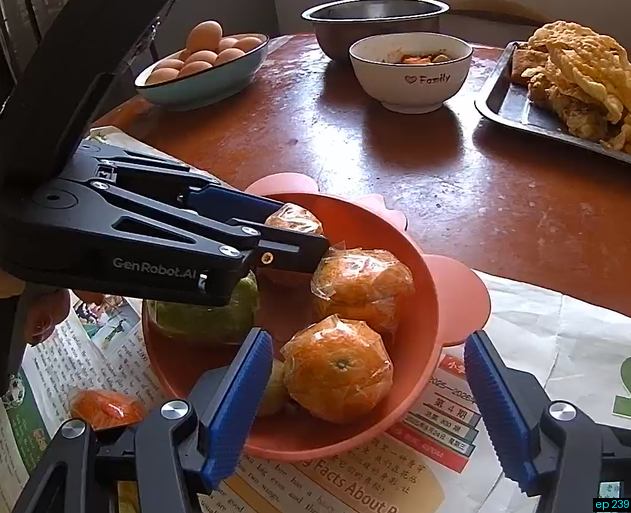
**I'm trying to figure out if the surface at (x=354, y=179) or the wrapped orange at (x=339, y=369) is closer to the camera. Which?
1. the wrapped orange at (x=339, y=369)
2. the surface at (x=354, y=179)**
1. the wrapped orange at (x=339, y=369)

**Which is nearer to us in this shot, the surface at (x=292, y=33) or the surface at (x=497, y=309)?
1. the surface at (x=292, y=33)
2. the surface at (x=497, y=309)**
2. the surface at (x=497, y=309)

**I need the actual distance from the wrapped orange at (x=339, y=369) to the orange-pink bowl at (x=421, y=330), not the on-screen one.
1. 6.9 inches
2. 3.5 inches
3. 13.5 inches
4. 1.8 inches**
4. 1.8 inches

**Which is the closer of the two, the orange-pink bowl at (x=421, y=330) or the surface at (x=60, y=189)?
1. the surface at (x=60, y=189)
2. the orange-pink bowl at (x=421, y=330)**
1. the surface at (x=60, y=189)

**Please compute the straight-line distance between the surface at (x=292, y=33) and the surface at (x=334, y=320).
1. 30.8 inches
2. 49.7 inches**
2. 49.7 inches

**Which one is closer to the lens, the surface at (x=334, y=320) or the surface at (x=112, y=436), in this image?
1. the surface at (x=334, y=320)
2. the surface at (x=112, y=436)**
2. the surface at (x=112, y=436)

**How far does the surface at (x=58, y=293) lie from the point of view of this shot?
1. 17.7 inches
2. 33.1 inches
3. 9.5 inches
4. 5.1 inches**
4. 5.1 inches

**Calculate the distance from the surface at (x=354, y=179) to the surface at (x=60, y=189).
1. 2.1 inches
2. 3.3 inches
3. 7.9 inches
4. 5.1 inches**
3. 7.9 inches

